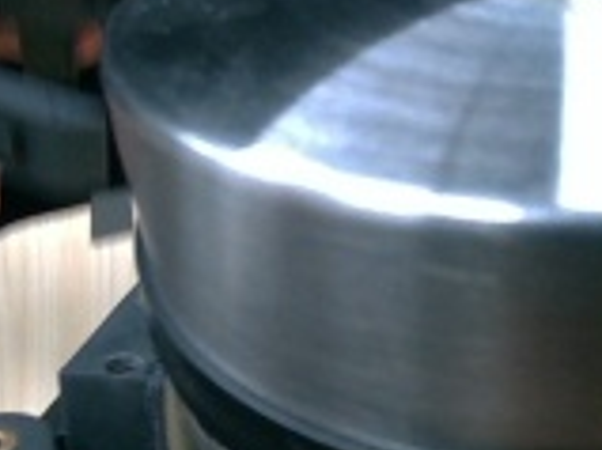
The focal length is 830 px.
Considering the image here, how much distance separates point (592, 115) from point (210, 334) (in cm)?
3.4

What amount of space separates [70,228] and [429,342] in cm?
48.2

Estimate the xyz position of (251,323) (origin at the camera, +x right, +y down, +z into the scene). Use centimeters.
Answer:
(-0.3, 0.7, 6.3)

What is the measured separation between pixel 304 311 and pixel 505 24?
3.0cm

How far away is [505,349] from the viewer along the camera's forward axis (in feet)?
0.178

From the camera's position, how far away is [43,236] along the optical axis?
1.675 ft

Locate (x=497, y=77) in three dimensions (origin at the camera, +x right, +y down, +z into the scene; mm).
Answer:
(15, -11, 62)

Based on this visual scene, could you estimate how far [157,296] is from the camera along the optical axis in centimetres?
7.3

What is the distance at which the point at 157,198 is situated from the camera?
66 mm

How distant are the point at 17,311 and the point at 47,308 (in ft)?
0.048

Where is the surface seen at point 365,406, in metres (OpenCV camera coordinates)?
(0.005, 0.013, 0.060)

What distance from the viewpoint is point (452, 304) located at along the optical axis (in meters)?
0.054

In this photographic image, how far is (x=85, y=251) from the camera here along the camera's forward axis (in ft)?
1.625

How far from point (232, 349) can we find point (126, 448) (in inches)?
0.90

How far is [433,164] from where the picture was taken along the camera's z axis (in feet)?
0.179

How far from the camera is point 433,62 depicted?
0.212 ft

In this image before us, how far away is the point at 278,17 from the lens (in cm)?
7.4
